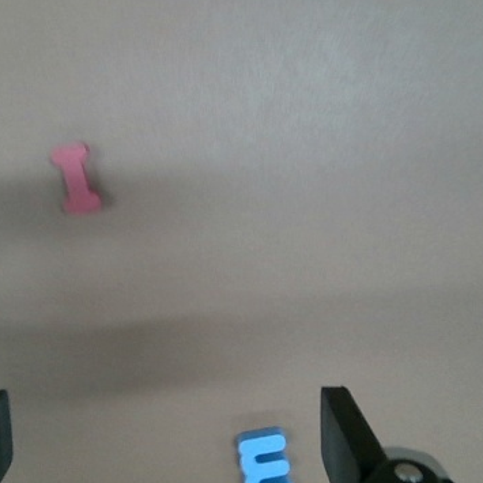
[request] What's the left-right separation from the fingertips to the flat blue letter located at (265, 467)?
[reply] It's 45 mm to the right.
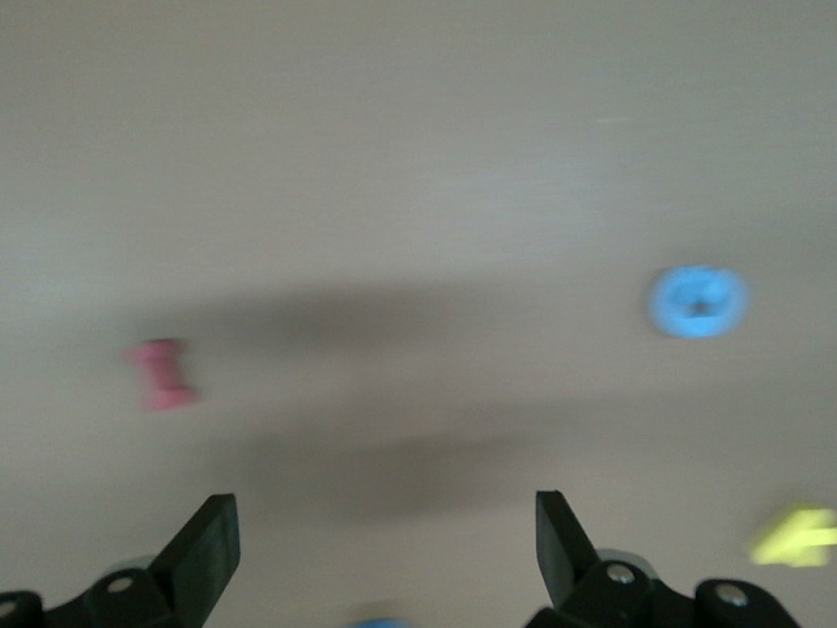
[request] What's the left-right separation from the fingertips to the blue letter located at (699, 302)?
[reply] It's 134 mm to the right.
